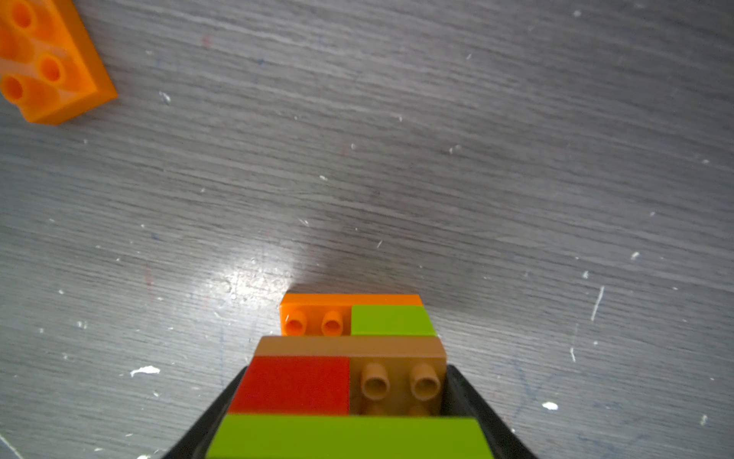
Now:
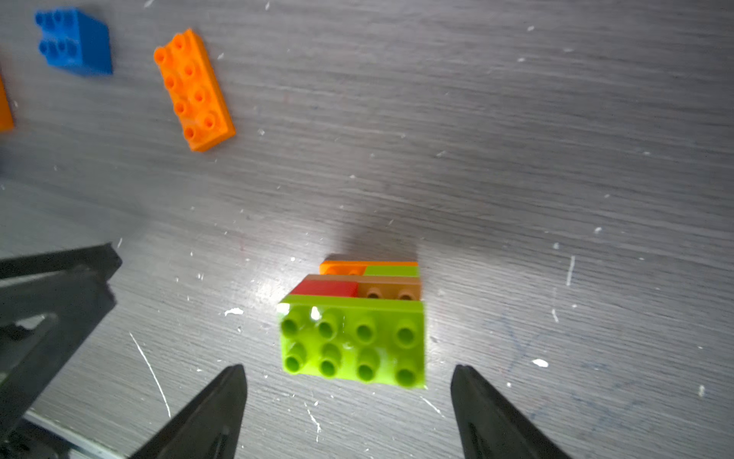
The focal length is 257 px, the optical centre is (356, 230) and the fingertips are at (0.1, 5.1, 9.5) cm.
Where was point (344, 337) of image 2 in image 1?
out of view
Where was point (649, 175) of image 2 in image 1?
[702, 190]
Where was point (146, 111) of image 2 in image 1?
out of view
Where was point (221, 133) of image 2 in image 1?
[84, 94]
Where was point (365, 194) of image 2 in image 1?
[342, 204]
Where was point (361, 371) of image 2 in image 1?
out of view
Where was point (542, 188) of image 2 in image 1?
[579, 203]
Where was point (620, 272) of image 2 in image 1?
[650, 304]
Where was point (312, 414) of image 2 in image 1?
out of view
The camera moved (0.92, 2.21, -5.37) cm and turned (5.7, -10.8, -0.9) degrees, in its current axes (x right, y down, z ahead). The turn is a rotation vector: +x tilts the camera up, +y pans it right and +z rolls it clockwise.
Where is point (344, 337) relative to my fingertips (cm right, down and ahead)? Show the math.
Same point in image 1: out of view, so can't triangulate
Depth by eye ≈ 9.5 cm
Right of the camera ≈ -0.5 cm
Down from the camera ≈ 3.7 cm
Offset = (right, down, depth) - fingertips = (-0.5, 3.7, 9.5) - (0.1, 5.1, 9.5) = (-0.6, -1.4, 0.0) cm
If I closed now, would that point be between the fingertips? maybe
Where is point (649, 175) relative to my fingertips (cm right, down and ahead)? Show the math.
Same point in image 1: (702, 190)
Lens distortion: small
Corrected for the turn = (702, 190) rotated by (-5.7, 10.8, 0.9) degrees = (882, 214)
Disparity in x = 882 - 649 = 233 px
Pixels from centre = 882 - 356 = 526 px
Depth = (focal length · move right - pixels from centre · move ahead) / disparity = (257 · 0.92 - 526 · (-5.37)) / 233 = (236.44 - (-2824.62)) / 233 = 3061.06 / 233 = 13.1 cm
Right of the camera ≈ 15.0 cm
Down from the camera ≈ -2.6 cm
Offset = (right, down, depth) - fingertips = (15.0, -2.6, 13.1) - (0.1, 5.1, 9.5) = (14.9, -7.7, 3.6) cm
If I closed now, would that point be between the fingertips? no
